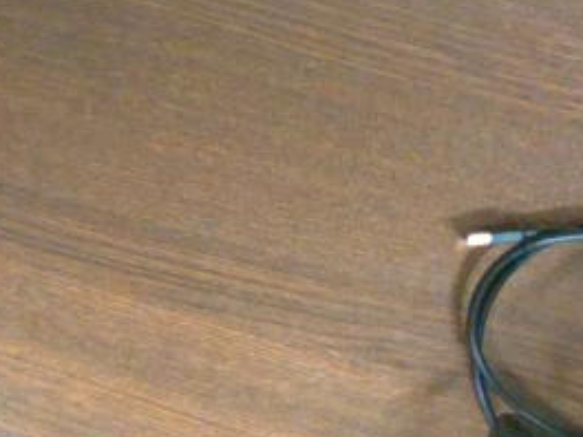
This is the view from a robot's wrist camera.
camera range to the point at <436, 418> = 43.5 cm.
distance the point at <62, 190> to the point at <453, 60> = 25.5 cm.
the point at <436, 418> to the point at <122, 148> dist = 24.2 cm.
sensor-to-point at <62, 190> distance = 42.8 cm.
